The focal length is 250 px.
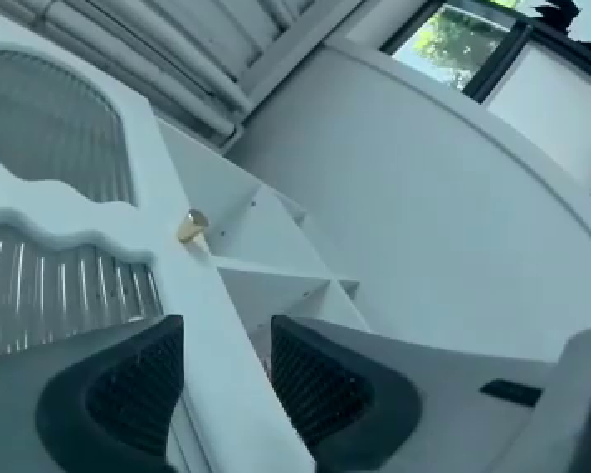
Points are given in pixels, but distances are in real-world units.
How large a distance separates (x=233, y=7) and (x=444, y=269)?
5.110 ft

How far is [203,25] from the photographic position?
0.97 meters

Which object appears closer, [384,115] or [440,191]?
[440,191]

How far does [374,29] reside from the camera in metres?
1.27

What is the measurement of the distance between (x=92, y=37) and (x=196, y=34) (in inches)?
26.47

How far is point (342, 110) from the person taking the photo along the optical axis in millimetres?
1136

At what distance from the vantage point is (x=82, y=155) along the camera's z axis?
147mm

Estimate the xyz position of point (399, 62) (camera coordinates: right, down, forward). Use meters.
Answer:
(0.547, -0.804, 1.044)

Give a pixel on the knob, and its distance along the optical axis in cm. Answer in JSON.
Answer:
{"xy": [193, 226], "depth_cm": 17.6}

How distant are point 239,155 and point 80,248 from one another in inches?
53.38

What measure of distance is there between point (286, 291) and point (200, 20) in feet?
4.51

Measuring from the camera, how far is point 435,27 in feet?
4.37

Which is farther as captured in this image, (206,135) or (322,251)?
(206,135)

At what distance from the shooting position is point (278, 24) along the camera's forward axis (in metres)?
1.22

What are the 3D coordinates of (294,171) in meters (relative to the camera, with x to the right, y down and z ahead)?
(0.003, -0.308, 1.190)

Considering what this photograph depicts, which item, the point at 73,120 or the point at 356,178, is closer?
the point at 73,120

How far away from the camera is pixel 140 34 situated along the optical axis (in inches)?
24.17

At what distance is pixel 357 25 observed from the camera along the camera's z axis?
1193 millimetres
